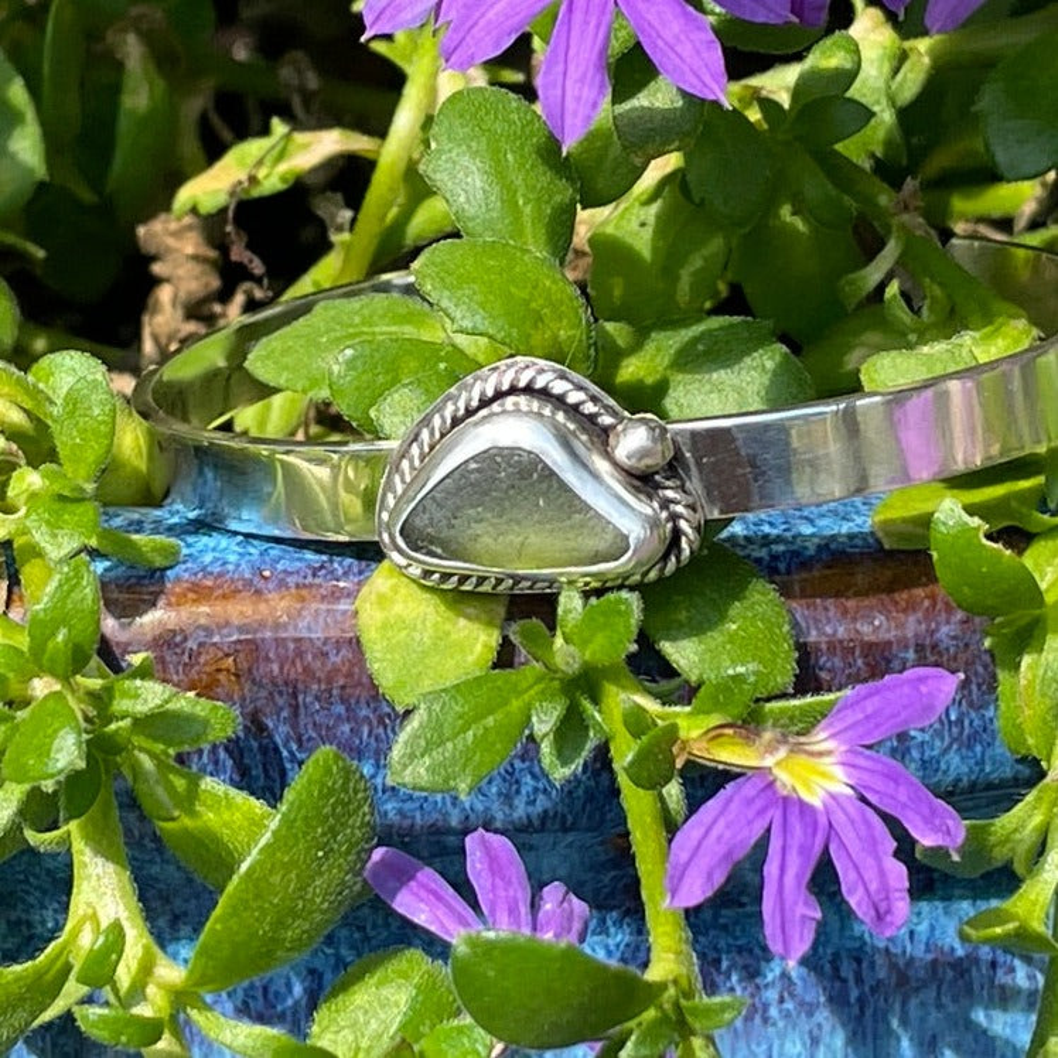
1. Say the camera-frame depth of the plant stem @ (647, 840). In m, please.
0.169 meters
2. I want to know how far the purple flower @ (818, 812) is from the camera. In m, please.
0.163 meters
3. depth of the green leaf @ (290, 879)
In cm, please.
16.3 centimeters
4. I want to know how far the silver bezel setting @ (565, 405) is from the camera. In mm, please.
170 millimeters
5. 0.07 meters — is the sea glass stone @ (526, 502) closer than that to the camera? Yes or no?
No
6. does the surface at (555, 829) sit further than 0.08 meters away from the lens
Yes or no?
Yes
